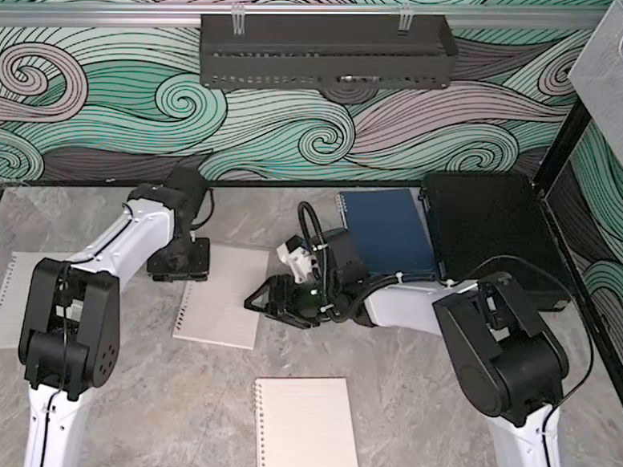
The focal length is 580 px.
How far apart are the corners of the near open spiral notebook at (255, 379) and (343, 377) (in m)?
0.14
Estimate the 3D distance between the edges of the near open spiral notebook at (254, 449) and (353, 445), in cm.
15.0
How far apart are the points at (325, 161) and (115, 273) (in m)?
0.71
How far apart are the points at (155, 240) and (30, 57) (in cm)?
53.6
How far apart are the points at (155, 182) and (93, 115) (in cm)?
19.4
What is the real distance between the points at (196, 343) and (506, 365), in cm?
54.5
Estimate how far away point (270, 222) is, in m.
1.17
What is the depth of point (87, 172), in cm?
125.3
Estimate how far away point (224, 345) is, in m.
0.99
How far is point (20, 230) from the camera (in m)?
1.16
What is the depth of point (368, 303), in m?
0.78
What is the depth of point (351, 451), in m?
0.87
